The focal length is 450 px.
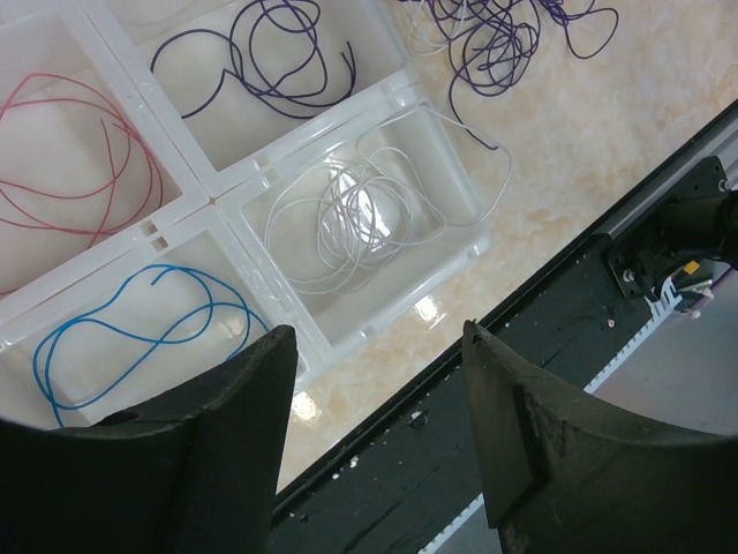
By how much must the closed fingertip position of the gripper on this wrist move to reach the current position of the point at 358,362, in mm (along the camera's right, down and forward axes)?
(-15, 51, 220)

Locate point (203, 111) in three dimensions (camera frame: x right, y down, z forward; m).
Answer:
(-0.117, -0.114, 0.307)

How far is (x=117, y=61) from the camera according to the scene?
0.725 ft

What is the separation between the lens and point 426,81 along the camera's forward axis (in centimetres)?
37.1

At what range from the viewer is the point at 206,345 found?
321mm

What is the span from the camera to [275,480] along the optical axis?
0.120m

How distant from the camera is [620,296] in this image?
468 mm

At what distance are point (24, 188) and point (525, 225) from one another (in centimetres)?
38.5

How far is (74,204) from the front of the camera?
0.930 feet

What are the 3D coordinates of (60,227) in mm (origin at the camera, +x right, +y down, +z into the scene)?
(-198, -31, 281)

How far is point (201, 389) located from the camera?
91mm

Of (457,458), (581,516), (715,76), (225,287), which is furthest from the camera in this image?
(715,76)

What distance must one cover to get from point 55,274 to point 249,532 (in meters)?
0.186

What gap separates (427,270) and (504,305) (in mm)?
142

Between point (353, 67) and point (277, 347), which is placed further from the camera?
point (353, 67)

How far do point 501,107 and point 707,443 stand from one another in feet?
1.327

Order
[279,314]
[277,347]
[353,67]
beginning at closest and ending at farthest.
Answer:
[277,347] < [279,314] < [353,67]

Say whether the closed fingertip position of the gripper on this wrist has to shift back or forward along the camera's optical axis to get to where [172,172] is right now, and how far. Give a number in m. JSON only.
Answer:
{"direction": "forward", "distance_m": 0.085}

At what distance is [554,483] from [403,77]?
0.262 metres

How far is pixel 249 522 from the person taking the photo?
9.8cm

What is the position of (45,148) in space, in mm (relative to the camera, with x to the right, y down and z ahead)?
(-204, -80, 276)

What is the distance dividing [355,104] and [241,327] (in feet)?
0.572

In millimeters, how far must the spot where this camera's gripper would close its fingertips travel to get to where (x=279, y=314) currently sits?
126

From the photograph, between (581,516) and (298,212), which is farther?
(298,212)

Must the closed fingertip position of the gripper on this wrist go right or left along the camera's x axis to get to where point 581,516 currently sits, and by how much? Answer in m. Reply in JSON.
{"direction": "right", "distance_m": 0.029}

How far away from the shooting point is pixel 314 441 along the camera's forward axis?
36.1cm

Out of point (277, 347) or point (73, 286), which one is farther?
point (73, 286)
